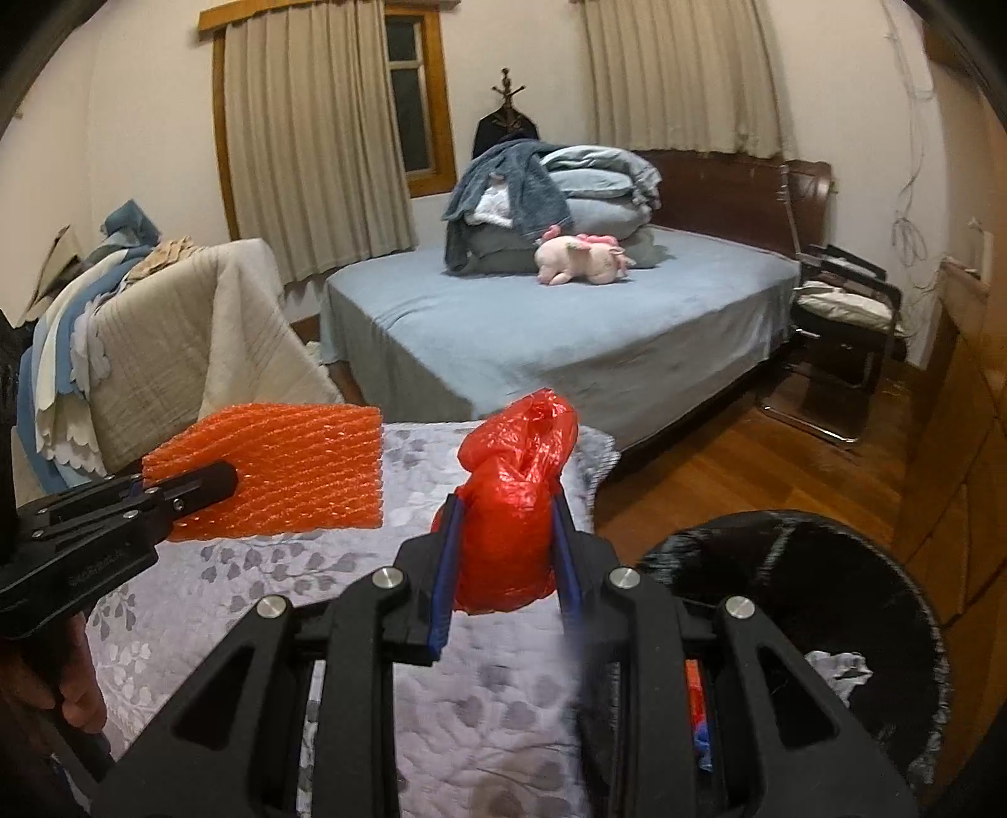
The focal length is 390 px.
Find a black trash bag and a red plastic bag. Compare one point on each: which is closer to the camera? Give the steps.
Black trash bag: pixel (819, 565), depth ≈ 26.2 cm
Red plastic bag: pixel (513, 496), depth ≈ 11.5 cm
Comparison: 11.5 < 26.2
Closer to the camera: red plastic bag
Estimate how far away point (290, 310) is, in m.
2.232
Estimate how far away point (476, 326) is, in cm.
87.6
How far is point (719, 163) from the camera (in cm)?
168.3
